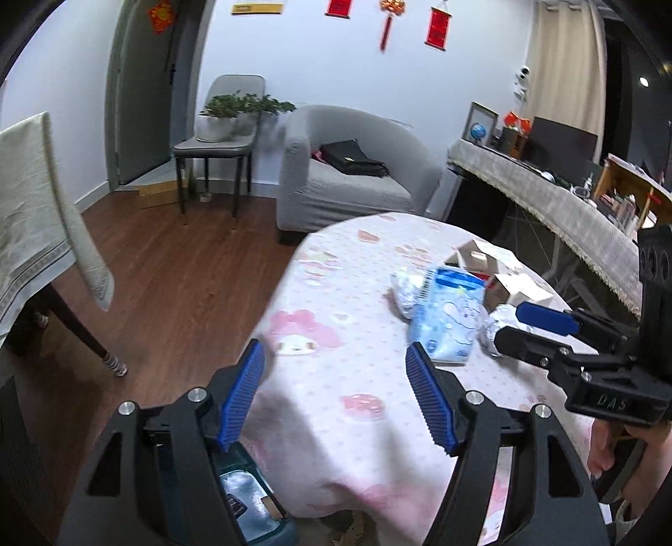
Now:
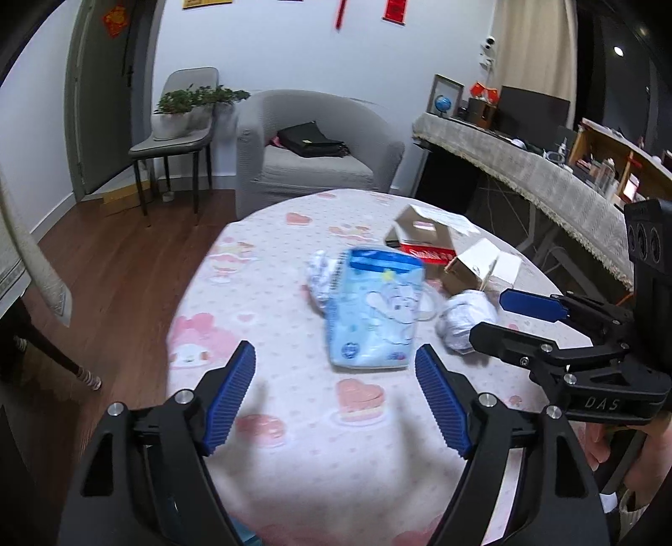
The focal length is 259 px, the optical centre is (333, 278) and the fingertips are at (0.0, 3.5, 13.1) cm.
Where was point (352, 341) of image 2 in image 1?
[433, 339]
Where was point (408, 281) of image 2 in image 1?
[474, 296]
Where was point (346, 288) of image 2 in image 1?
[432, 298]
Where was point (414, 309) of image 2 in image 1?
[476, 318]
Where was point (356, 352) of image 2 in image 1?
[435, 347]
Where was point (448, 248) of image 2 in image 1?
[494, 274]
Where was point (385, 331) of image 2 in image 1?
[455, 333]
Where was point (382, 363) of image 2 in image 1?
[452, 358]
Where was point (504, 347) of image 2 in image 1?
[526, 349]
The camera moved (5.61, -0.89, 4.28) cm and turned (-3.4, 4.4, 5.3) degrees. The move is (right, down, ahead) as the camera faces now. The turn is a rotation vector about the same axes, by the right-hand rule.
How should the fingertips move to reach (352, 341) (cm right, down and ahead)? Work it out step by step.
Match in image 1: (433, 339)
Lens distortion: too large to triangulate
Depth by eye ≈ 15.5 cm
Right of the camera = (x − centre x) × depth / focal length = (352 − 333) × 15.5 / 259 = 1.1 cm
Down from the camera = (y − centre y) × depth / focal length = (341 − 278) × 15.5 / 259 = 3.8 cm
From the fingertips = (right, down, depth) − fingertips = (1.1, 3.8, 15.5) − (0.0, 3.5, 13.1) = (1.1, 0.3, 2.4) cm
Between the fingers? no
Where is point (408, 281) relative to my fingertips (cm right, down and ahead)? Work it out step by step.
Match in image 1: (474, 296)
Lens distortion: too large to triangulate
Depth by eye ≈ 16.1 cm
Right of the camera = (x − centre x) × depth / focal length = (408 − 333) × 16.1 / 259 = 4.7 cm
Down from the camera = (y − centre y) × depth / focal length = (281 − 278) × 16.1 / 259 = 0.2 cm
From the fingertips = (right, down, depth) − fingertips = (4.7, 0.2, 16.1) − (0.0, 3.5, 13.1) = (4.7, -3.3, 3.0) cm
Between the fingers? no
